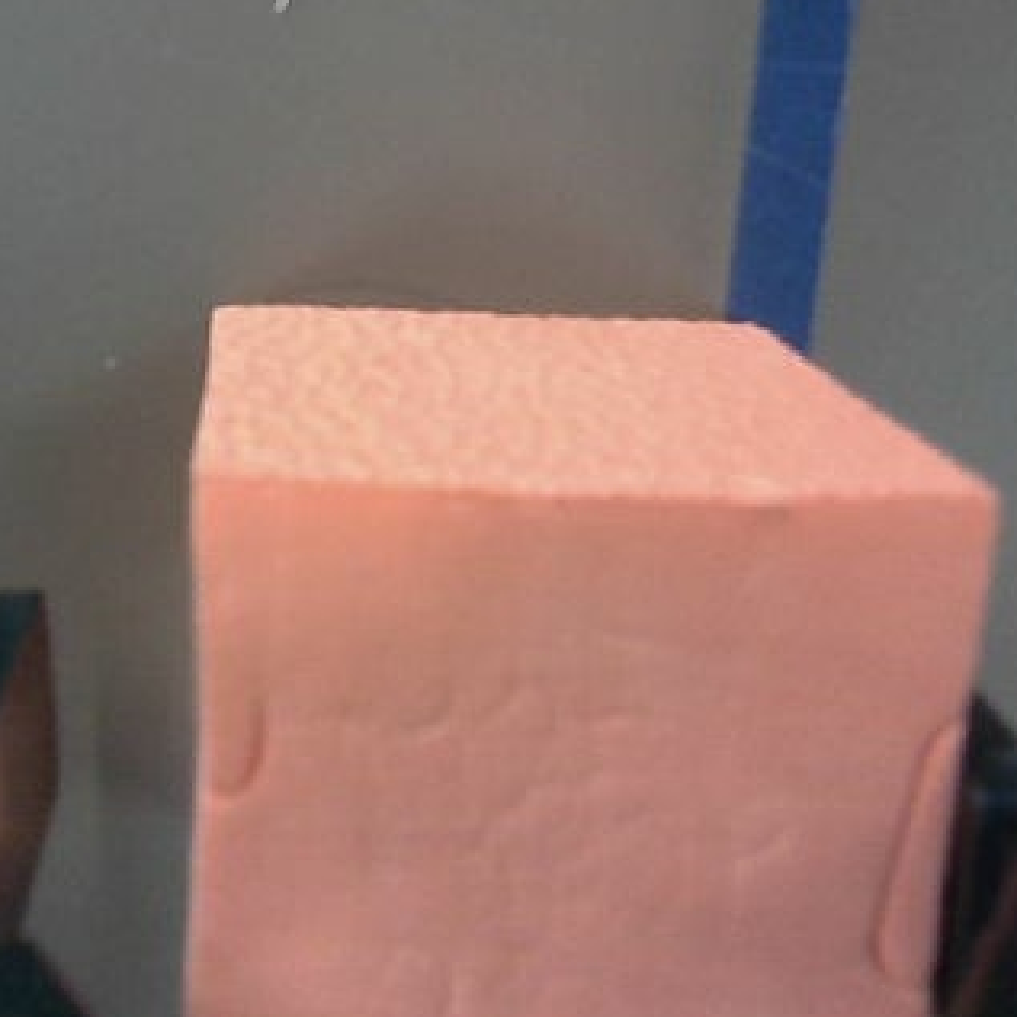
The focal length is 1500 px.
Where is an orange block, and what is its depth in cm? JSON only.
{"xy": [591, 614], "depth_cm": 11.2}
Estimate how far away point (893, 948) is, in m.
0.115
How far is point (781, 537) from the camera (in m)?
0.111
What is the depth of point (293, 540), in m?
0.112
